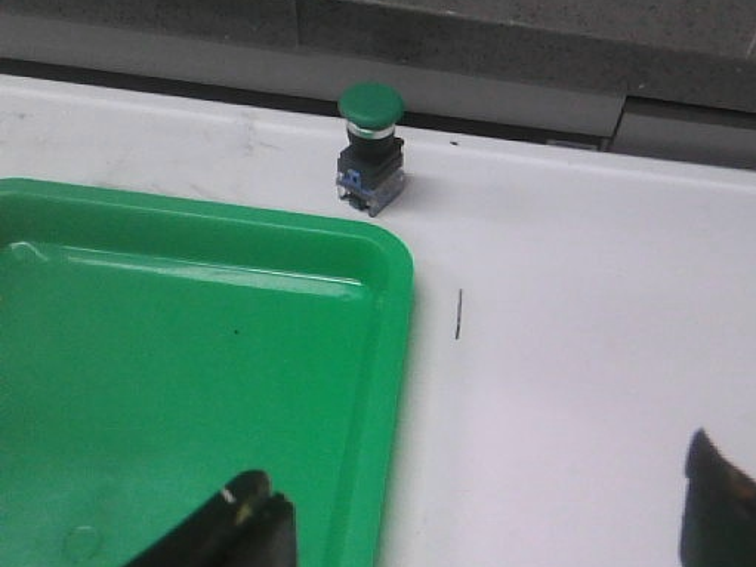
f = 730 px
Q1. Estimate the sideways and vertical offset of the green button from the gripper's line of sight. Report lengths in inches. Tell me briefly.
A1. About 2.5 in to the left and 1.5 in up.

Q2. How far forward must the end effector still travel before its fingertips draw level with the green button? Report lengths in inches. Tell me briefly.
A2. Approx. 13.6 in.

